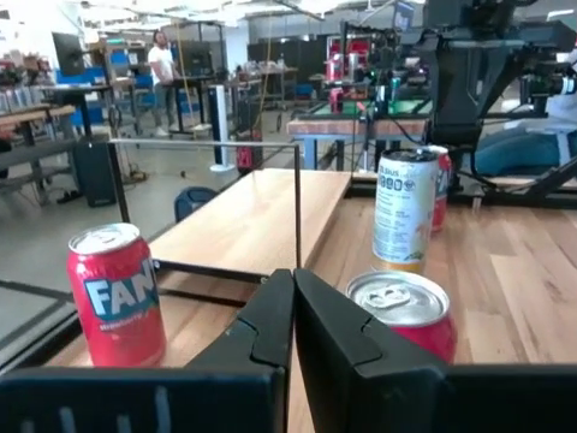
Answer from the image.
How distant is the red Coke can near (404, 314) from the spot at pixel (533, 247)? Answer: 17.4 inches
Please determine how far apart the spot at pixel (109, 271) and the spot at pixel (422, 266) are. Answer: 12.0 inches
the depth at the red Coke can near (404, 314)? Answer: 7.9 inches
